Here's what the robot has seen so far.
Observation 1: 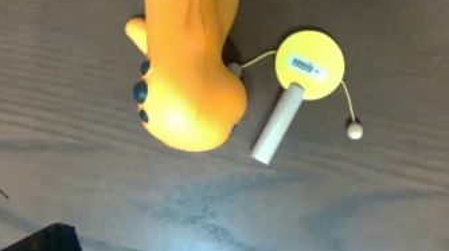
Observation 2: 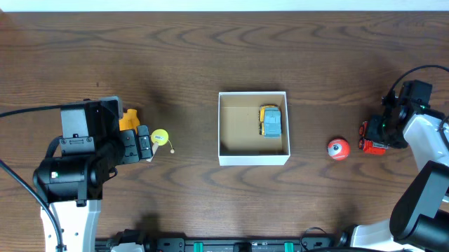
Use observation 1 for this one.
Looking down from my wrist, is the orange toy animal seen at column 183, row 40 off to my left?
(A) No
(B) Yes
(B)
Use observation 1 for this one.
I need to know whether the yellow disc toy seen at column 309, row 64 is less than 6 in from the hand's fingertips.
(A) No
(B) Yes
(A)
